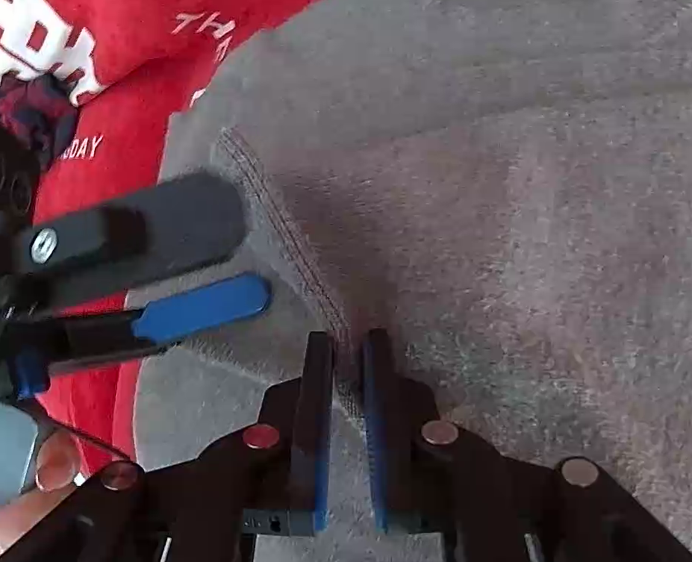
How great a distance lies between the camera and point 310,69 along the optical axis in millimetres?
211

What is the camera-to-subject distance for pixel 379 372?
104 mm

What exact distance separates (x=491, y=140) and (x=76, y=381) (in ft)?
1.448

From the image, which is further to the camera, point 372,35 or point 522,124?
point 372,35

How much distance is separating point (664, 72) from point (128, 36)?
0.327 m

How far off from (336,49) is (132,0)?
148mm

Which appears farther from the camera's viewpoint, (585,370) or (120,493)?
(585,370)

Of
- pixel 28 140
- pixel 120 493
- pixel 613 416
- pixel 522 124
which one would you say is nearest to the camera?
pixel 120 493

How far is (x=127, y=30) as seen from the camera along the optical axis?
0.859 ft

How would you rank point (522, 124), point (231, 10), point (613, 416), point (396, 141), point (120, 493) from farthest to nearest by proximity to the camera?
point (231, 10)
point (396, 141)
point (522, 124)
point (613, 416)
point (120, 493)

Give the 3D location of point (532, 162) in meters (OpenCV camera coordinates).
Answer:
(0.058, -0.036, 0.131)

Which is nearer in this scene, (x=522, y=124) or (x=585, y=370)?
(x=585, y=370)

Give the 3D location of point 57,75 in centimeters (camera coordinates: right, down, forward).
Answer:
(-36.6, -24.9, 44.9)

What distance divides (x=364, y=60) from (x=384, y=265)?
0.328 ft

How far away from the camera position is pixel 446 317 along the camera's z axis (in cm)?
13.5

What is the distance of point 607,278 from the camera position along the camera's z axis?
0.109m

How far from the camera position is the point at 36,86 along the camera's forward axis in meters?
0.467

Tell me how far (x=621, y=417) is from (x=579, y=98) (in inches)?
3.75

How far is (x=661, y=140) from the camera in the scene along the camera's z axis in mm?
104

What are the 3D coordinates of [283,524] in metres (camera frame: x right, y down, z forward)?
(-0.011, 0.042, 0.071)

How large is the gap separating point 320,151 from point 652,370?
0.153m

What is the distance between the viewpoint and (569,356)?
108 mm

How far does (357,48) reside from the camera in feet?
0.632
